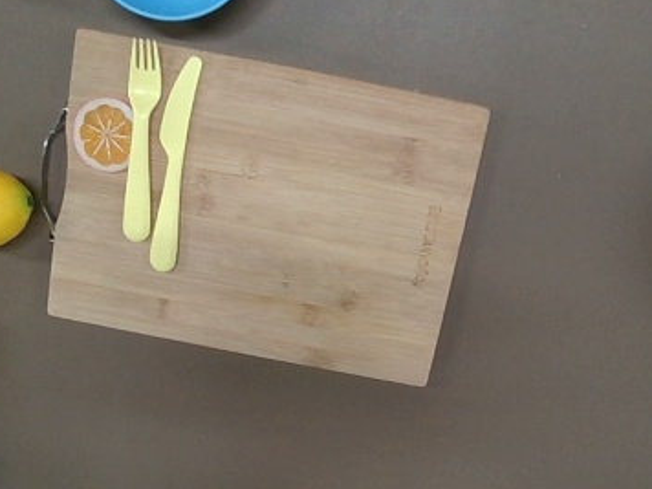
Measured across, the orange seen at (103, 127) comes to five centimetres.
